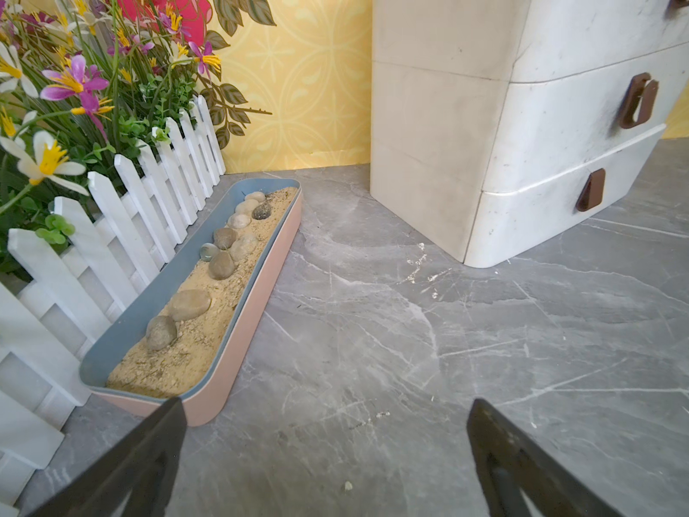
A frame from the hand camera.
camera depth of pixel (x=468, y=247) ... 0.288 m
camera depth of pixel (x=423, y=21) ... 0.244 m
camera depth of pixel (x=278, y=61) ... 0.423 m
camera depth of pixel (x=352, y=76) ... 0.444 m
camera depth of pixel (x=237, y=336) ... 0.207 m
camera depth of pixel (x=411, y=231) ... 0.349 m
